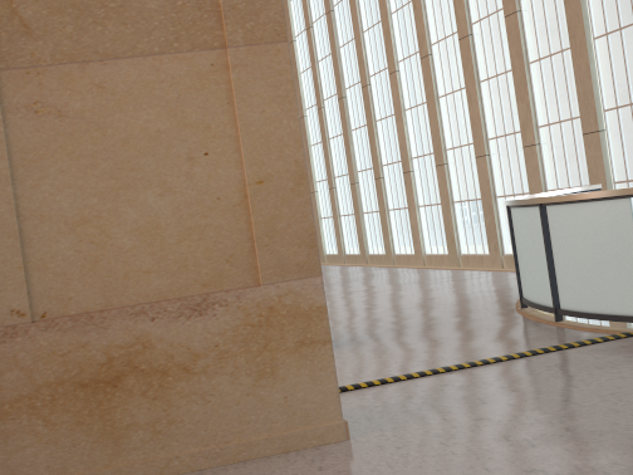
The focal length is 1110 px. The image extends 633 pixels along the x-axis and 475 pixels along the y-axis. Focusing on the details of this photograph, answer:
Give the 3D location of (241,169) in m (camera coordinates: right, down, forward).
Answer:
(-0.64, -0.59, 9.60)

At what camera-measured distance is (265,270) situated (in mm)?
9611

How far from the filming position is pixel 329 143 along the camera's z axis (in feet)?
157

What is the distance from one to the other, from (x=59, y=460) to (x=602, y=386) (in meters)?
4.97

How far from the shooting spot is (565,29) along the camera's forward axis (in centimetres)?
2662

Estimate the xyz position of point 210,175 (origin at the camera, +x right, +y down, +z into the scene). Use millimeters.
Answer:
(-907, -534, 9536)

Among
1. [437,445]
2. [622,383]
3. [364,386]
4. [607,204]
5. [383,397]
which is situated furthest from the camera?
[607,204]

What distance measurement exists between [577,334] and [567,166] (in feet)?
46.4

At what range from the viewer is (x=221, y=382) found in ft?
31.2

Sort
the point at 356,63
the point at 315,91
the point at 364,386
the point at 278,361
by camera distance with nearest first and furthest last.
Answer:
1. the point at 278,361
2. the point at 364,386
3. the point at 356,63
4. the point at 315,91

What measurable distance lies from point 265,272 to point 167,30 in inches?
87.4

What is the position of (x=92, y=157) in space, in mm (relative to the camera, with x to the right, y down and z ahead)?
(-1863, -665, 9292)

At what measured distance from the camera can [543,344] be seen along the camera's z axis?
44.7 ft

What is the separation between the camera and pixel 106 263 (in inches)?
366

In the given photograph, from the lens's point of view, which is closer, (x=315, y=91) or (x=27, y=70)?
(x=27, y=70)

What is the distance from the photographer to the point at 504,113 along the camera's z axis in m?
30.7

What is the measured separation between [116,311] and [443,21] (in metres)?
26.1

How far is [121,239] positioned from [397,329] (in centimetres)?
876

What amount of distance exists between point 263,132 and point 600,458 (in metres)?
3.92

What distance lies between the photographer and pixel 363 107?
4270cm

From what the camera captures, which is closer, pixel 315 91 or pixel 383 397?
pixel 383 397

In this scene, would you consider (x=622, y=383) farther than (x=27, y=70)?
Yes

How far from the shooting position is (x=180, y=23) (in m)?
9.49
